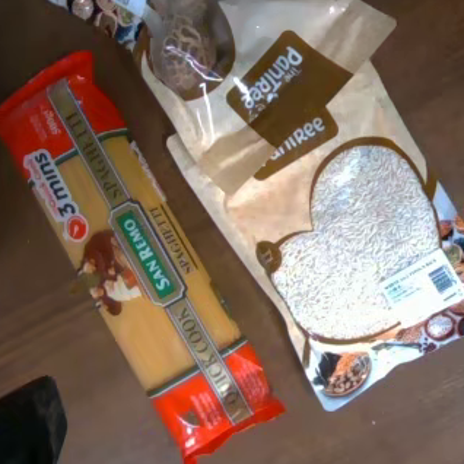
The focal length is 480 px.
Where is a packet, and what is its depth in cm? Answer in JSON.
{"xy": [57, 123], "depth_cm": 34.2}
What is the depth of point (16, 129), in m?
0.349
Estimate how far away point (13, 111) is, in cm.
34.9
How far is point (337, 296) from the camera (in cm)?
33.2
